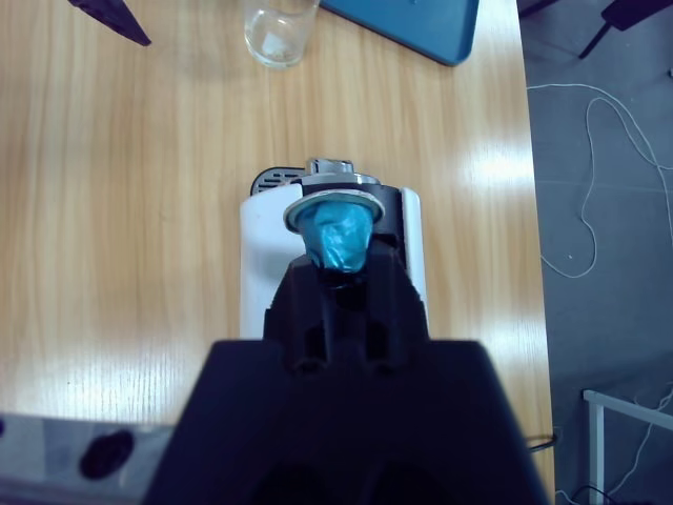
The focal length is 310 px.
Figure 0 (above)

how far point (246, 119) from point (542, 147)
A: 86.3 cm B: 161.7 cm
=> B
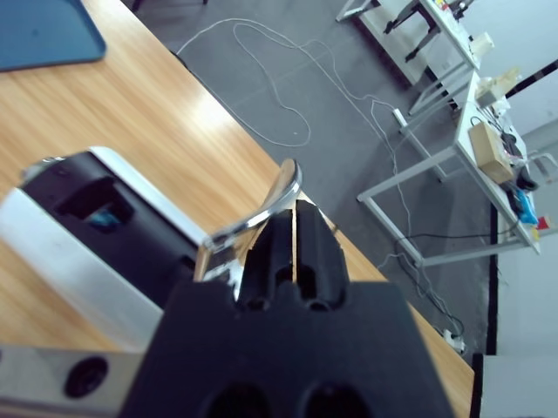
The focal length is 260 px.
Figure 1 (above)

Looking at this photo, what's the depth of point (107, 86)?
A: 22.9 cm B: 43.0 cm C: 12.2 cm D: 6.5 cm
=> B
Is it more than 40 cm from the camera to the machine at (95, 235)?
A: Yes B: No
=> B
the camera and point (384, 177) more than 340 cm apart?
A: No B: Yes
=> A
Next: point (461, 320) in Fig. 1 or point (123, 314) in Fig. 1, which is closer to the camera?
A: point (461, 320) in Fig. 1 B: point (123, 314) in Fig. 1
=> B
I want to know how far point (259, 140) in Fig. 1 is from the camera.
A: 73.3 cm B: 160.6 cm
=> B
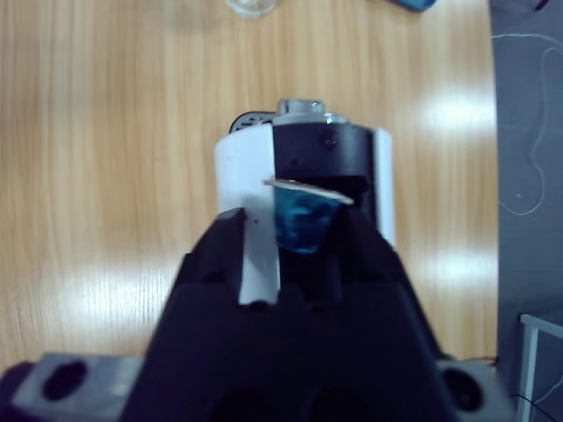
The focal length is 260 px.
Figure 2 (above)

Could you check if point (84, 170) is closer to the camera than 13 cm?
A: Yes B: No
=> B
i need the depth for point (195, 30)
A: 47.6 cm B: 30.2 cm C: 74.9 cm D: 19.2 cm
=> B
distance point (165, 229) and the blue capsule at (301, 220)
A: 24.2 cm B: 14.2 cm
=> A
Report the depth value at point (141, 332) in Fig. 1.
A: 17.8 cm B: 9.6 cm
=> A
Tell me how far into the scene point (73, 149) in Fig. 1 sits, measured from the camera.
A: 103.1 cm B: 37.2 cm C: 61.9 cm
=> B
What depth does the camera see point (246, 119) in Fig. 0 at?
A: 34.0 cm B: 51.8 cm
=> A
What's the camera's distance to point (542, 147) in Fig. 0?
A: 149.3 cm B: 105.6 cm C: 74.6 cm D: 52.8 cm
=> A
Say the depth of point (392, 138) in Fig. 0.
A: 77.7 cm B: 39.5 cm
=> B
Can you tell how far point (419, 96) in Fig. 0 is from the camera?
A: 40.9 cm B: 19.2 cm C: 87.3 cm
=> A
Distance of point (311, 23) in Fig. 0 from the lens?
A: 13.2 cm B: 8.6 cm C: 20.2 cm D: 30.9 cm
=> D
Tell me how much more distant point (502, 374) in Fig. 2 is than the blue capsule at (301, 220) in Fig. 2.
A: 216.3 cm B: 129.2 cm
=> B
